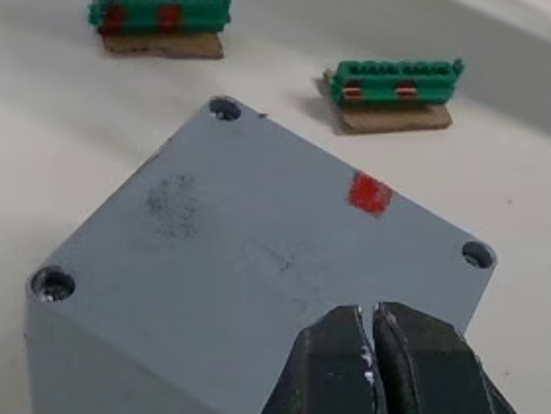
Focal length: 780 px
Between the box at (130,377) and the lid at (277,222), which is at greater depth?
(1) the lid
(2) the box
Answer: 1
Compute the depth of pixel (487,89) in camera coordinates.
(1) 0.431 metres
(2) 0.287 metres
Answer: 2
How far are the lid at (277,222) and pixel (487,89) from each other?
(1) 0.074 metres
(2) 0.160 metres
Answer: 2
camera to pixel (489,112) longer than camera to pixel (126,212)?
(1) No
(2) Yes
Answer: 2
